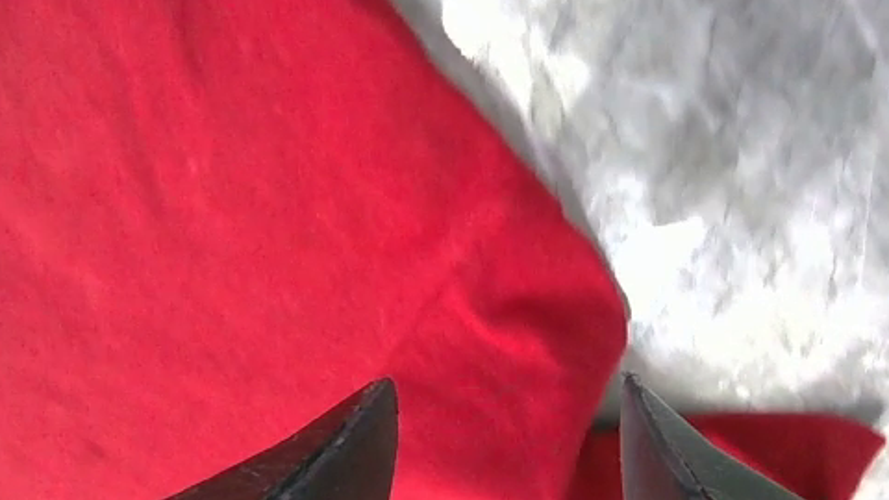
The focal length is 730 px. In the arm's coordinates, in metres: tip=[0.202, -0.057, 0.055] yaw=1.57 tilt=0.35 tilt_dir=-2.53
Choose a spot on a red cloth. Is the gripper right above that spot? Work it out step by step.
Red cloth: at (223, 208)
Spot straight below the gripper: (548, 290)
Gap right in the picture ≈ -0.089 m
Gap up in the picture ≈ 0.014 m
Picture right, in the arm's axes = (cos(yaw), sin(yaw)) = (cos(1.57), sin(1.57)) = (0.001, 1.000)
Picture up, in the arm's axes = (-sin(yaw), cos(yaw)) = (-1.000, 0.001)
Move = gap right × picture right + gap up × picture up = -0.089 × (0.001, 1.000) + 0.014 × (-1.000, 0.001) = (-0.014, -0.089) m
New position = tip + move = (0.202, -0.057) + (-0.014, -0.089) = (0.188, -0.146) m
Distance to move = √((-0.014)² + (-0.089)²) = 0.090 m
Lined up (within 0.02 m)? 0.090 ≥ 0.02, so no
